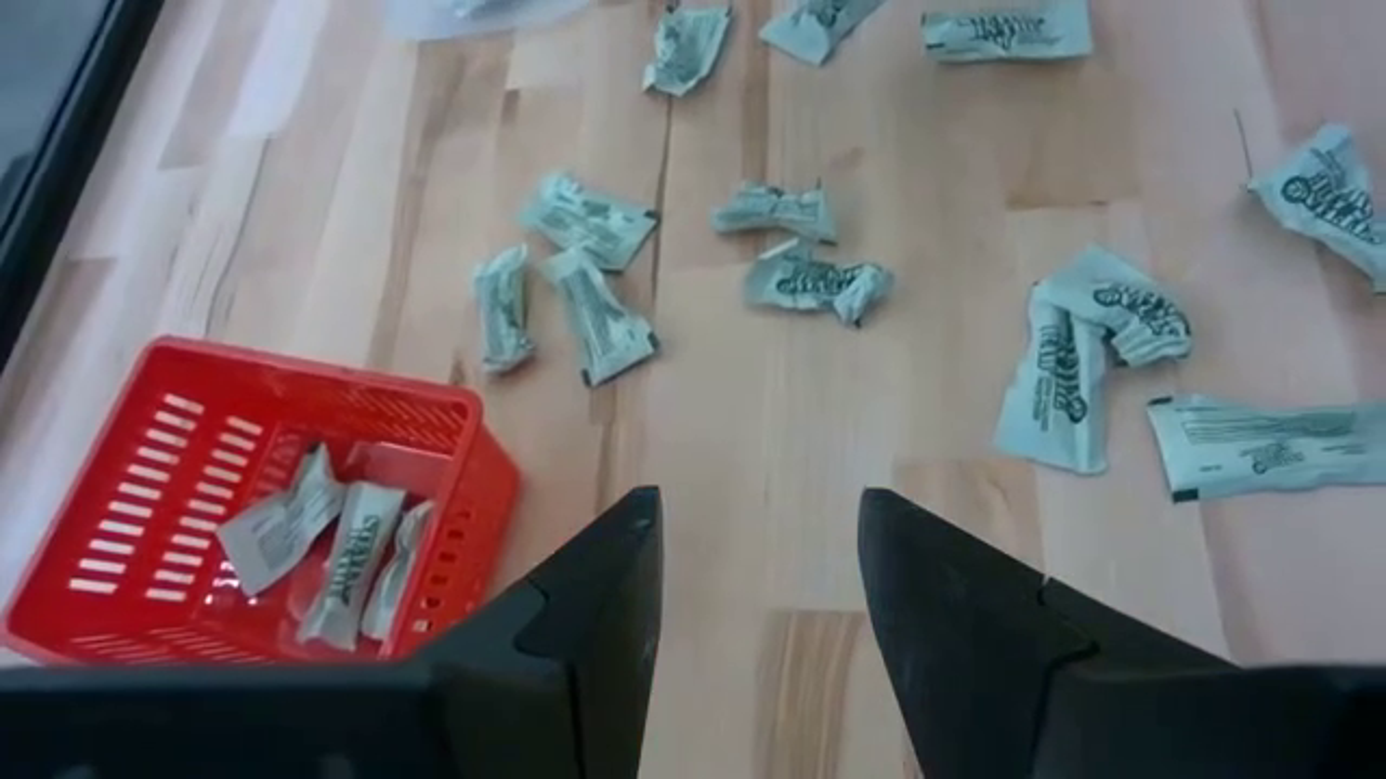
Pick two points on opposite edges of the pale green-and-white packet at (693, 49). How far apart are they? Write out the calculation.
True span ≈ 3.1 cm
Edge pixels: (654, 38), (718, 57)
Apparent span = sqrt((718 - 654)^2 + (57 - 38)^2) = 67 px
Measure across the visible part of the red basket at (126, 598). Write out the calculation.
True span ≈ 14.9 cm
Edge pixels: (69, 491), (491, 567)
Apparent span = sqrt((491 - 69)^2 + (567 - 491)^2) = 429 px
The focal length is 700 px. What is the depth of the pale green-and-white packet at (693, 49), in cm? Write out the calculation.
Distance from the camera = focal length * true span / apparent span = 700 * 3.1 / 67 = 32.4 cm
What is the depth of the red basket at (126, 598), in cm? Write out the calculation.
Distance from the camera = focal length * true span / apparent span = 700 * 14.9 / 429 = 24.3 cm
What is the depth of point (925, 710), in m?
0.08
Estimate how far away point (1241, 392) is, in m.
0.21
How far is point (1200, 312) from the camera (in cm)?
22.2
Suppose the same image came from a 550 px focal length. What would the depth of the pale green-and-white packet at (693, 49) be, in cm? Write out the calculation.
Distance from the camera = focal length * true span / apparent span = 550 * 3.1 / 67 = 25.4 cm
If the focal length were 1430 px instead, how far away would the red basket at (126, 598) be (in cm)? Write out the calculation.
Distance from the camera = focal length * true span / apparent span = 1430 * 14.9 / 429 = 49.7 cm
